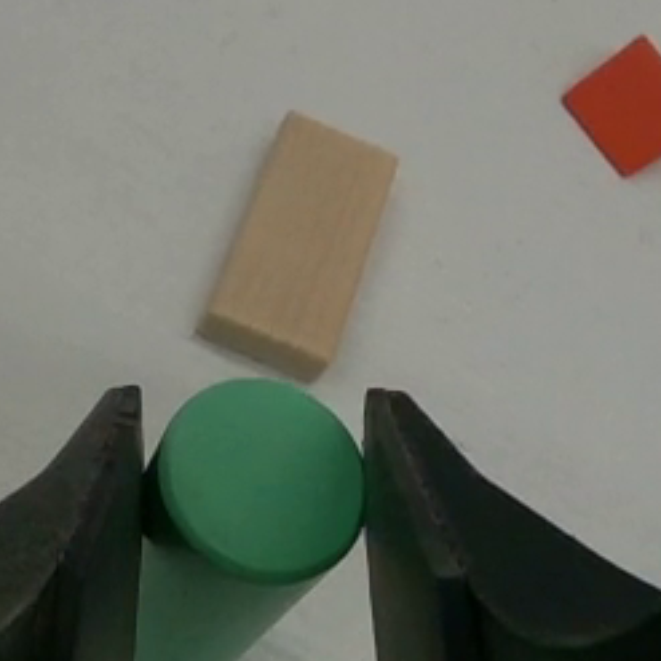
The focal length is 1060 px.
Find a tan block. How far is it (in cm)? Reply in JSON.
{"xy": [303, 242], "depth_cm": 23.9}
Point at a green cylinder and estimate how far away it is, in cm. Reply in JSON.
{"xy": [247, 504], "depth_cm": 12.7}
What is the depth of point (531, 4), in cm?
31.1
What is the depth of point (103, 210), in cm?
24.8
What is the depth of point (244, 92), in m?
0.272
